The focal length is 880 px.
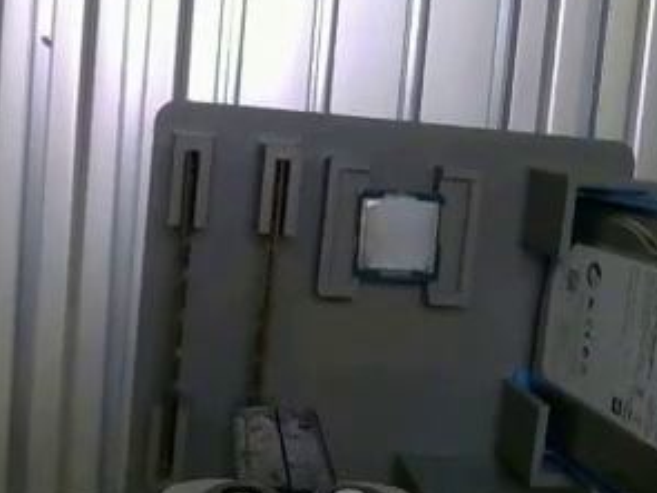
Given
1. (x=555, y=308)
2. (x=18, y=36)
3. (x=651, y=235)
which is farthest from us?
(x=555, y=308)

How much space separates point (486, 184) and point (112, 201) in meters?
0.159

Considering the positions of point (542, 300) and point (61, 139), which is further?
point (542, 300)

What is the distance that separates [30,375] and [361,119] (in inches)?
7.08

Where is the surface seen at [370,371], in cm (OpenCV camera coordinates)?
(1.7, 5.3, 38.8)

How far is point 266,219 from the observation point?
350mm

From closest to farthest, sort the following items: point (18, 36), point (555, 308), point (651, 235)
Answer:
point (651, 235) < point (18, 36) < point (555, 308)

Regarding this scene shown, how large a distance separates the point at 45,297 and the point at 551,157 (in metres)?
0.224

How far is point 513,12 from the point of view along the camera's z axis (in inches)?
15.18

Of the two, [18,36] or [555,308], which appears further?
[555,308]

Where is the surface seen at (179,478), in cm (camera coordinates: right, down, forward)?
(-6.1, 9.4, 35.9)

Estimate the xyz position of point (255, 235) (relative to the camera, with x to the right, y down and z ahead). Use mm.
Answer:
(-31, -5, 369)

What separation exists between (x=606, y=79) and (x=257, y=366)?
196 mm

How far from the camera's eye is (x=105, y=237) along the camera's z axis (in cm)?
36.8

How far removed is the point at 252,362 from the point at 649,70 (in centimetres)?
21.3

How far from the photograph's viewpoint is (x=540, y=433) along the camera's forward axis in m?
0.366

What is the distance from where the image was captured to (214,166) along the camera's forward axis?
36.0 cm

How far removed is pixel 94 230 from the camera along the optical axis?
0.367 metres

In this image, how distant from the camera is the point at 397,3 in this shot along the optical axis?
14.76 inches

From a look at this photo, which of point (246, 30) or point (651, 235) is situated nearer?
point (651, 235)

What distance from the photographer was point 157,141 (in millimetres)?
359

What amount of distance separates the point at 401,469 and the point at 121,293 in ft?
0.463

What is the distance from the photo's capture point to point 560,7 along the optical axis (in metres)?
0.388
